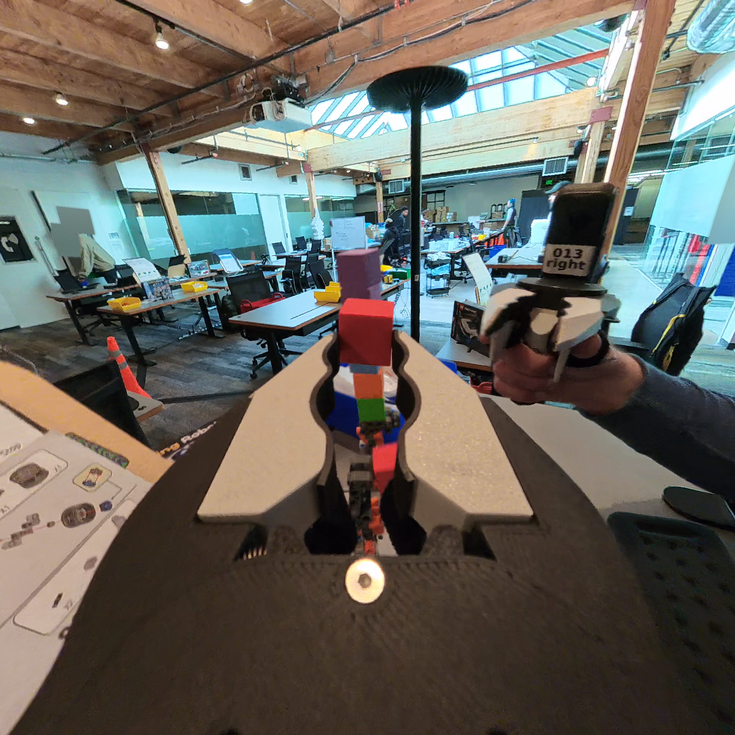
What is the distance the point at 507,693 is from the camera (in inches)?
1.53

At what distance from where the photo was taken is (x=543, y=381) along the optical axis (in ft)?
0.94

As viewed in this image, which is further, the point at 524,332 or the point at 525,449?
the point at 524,332

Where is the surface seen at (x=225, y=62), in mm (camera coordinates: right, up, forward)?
(-1884, 4045, 4096)

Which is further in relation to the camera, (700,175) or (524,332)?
(700,175)

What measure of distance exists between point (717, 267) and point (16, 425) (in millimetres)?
5814

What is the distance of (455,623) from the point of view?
0.146ft

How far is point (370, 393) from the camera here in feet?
0.91

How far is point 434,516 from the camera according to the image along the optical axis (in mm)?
68

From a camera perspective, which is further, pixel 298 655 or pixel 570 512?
pixel 570 512

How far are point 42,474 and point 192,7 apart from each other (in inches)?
178.43

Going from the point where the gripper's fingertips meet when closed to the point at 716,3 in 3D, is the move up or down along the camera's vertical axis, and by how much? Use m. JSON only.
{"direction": "up", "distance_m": 2.630}

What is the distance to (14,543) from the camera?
0.522 feet

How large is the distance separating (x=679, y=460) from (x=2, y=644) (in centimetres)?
52.9

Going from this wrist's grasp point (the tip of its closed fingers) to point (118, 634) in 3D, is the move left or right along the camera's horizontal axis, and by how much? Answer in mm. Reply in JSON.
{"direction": "left", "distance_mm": 38}

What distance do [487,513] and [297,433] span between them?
0.158ft

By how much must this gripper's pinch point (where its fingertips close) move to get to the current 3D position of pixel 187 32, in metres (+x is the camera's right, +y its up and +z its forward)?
(-2.003, 3.704, 3.270)

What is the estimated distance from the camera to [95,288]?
15.705 feet

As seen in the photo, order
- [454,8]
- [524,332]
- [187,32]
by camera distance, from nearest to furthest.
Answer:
1. [524,332]
2. [454,8]
3. [187,32]

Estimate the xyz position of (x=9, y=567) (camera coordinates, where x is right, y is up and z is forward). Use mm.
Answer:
(-177, -99, 153)

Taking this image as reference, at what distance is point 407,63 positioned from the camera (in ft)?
11.18

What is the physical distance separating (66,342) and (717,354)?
28.049 ft

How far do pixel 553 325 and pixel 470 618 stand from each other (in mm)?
283

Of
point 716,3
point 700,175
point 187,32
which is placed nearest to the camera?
point 716,3

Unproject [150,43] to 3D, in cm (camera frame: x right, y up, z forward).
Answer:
(-252.0, 377.0, 358.3)

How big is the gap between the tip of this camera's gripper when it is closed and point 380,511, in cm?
13.5

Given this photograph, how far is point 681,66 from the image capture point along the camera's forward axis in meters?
4.92
